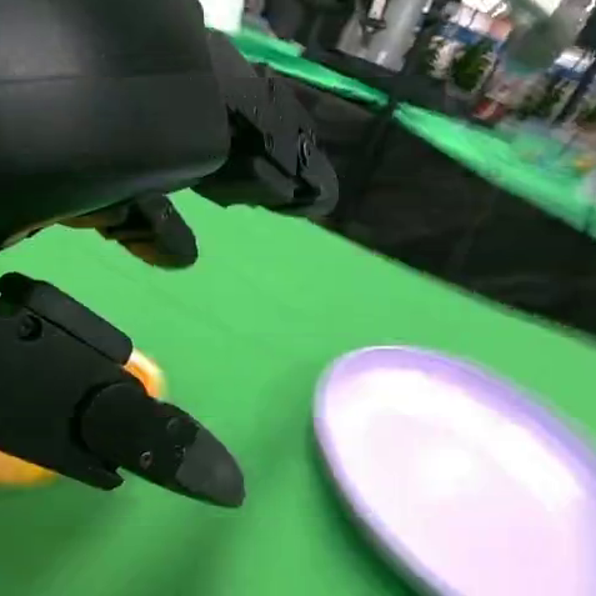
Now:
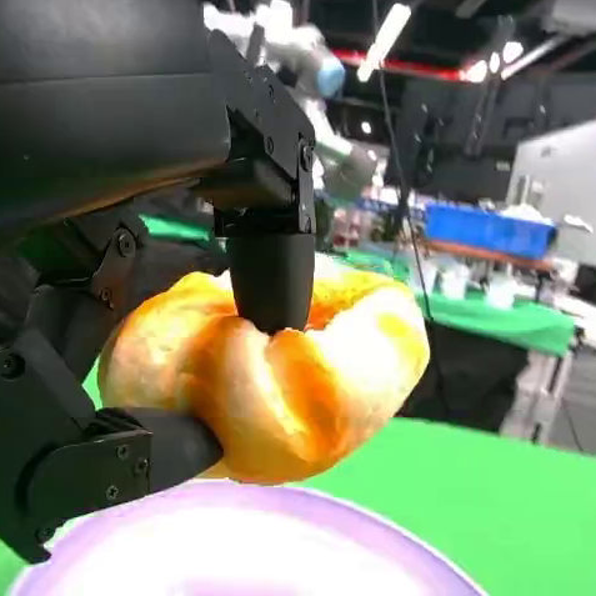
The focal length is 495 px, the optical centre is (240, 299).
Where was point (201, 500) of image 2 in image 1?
[409, 364]
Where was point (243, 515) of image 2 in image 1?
[436, 382]
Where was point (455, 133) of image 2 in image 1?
out of view
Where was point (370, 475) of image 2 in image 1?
[523, 373]
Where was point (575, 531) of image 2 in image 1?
out of view
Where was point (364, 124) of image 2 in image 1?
out of view
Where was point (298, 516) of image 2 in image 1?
[477, 393]
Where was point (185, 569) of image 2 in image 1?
[400, 409]
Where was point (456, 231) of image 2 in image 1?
out of view
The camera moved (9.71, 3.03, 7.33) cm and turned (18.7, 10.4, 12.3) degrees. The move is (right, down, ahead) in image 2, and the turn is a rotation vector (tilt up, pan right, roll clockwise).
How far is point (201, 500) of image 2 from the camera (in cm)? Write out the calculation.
Match in image 1: (409, 364)
Lens distortion: small
Without the rotation = (409, 364) rotated by (-18.7, -10.4, -12.3) degrees = (352, 502)
Shift in x = 352 − 201 = 151 px
Pixels from centre = 352 − 240 = 112 px
Depth = (focal length × move right − pixels from centre × move ahead) ÷ shift = (495 × 9.71 − 112 × 7.33) ÷ 151 = (4806.45 − 820.96) ÷ 151 = 3985.49 ÷ 151 = 26.4 cm
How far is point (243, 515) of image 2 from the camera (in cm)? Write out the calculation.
Match in image 1: (436, 382)
Lens distortion: small
Without the rotation = (436, 382) rotated by (-18.7, -10.4, -12.3) degrees = (383, 514)
Shift in x = 383 − 243 = 140 px
Pixels from centre = 383 − 240 = 143 px
Depth = (focal length × move right − pixels from centre × move ahead) ÷ shift = (495 × 9.71 − 143 × 7.33) ÷ 140 = (4806.45 − 1048.19) ÷ 140 = 3758.26 ÷ 140 = 26.8 cm
